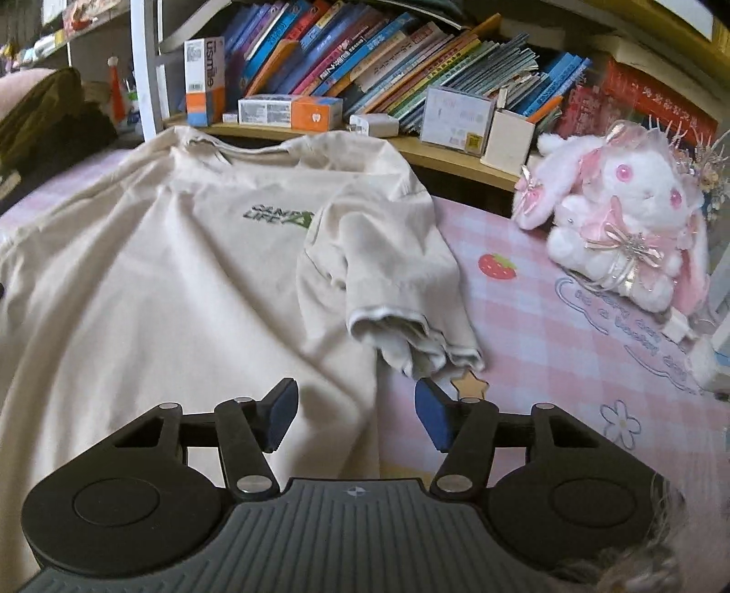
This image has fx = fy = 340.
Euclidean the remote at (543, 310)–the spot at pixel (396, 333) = Not in frame
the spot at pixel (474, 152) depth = 0.389 m
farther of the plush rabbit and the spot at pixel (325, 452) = The plush rabbit
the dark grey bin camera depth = No dark grey bin visible
